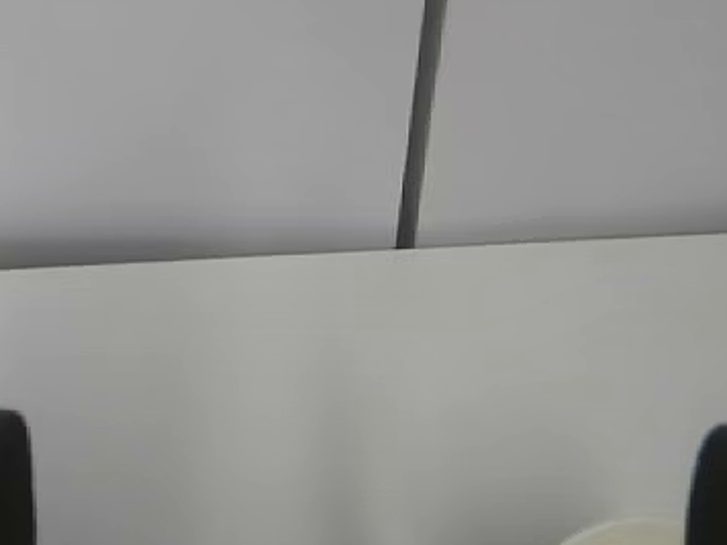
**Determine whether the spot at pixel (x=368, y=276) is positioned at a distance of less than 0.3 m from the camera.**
No.

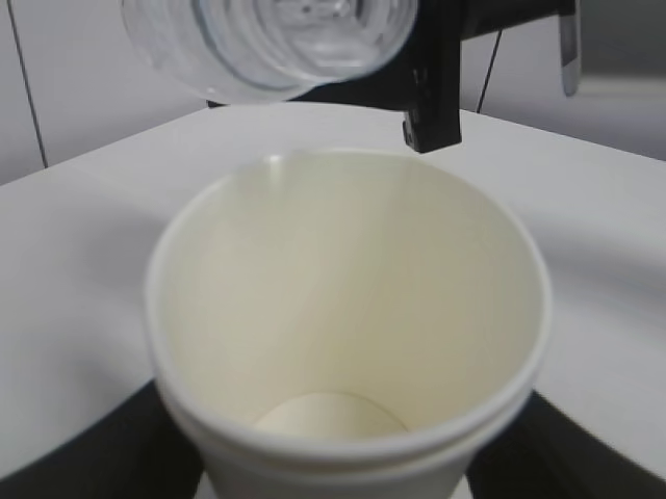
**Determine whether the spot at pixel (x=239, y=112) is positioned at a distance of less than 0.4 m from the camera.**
No.

